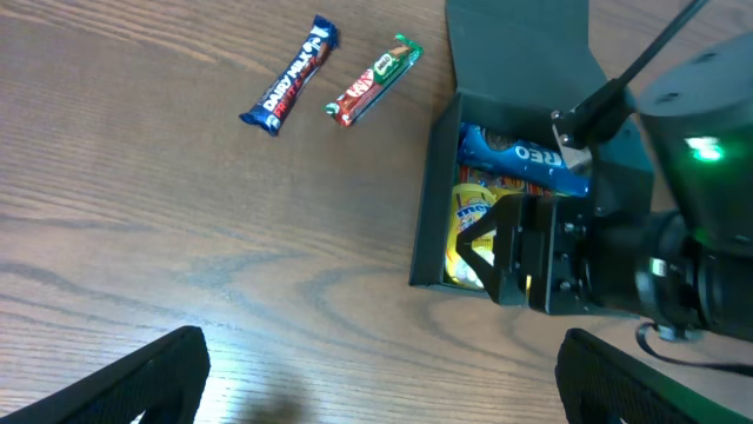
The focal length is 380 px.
Distance of the blue packet near (502, 154) from the gripper fingertips? (Unit: cm) Format: JSON Answer: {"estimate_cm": 33.2}
